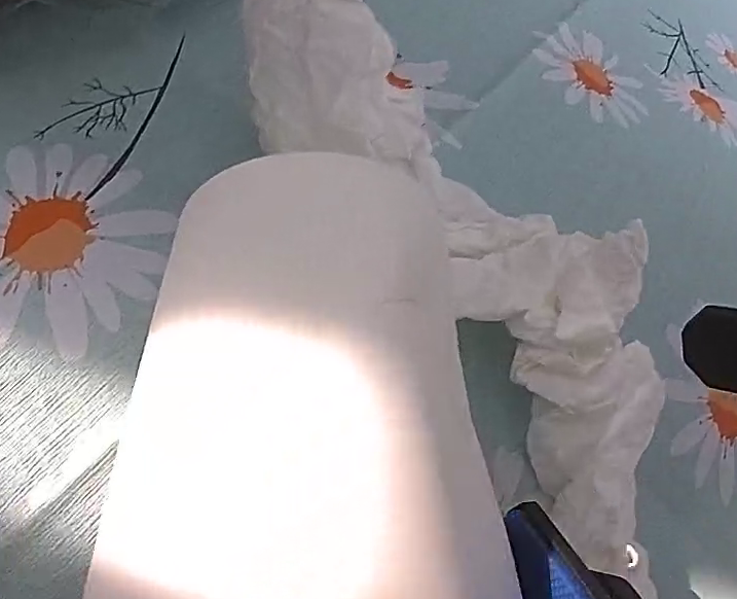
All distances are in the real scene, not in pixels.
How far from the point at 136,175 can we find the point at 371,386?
9.9cm

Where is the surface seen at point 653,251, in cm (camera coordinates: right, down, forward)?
(9.7, -1.7, 19.9)

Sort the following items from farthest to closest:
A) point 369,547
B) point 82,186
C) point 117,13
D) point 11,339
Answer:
point 117,13
point 82,186
point 11,339
point 369,547

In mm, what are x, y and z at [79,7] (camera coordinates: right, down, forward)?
(-81, -88, 158)

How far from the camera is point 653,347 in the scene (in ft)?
0.59

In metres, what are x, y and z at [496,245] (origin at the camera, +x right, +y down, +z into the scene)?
(0.032, -0.013, 0.156)

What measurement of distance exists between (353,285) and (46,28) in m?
0.14

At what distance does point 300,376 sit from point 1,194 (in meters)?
0.10

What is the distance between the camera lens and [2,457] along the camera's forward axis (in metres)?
0.11

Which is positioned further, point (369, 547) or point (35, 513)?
point (35, 513)

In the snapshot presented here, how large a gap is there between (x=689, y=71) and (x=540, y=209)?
157mm

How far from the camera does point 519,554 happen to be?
106mm

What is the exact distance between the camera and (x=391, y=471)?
8.1 centimetres

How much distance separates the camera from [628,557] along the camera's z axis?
0.12 metres

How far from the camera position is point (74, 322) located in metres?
0.13

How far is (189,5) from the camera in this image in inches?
7.30

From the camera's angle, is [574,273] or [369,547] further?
[574,273]

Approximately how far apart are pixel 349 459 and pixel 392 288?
2.6 centimetres

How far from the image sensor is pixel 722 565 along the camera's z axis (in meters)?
0.16

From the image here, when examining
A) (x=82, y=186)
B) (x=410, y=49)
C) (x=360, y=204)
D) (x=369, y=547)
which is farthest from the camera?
(x=410, y=49)

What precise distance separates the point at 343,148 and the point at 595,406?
8.0cm

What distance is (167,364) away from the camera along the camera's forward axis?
9.2 centimetres

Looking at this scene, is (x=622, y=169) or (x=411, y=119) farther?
(x=622, y=169)
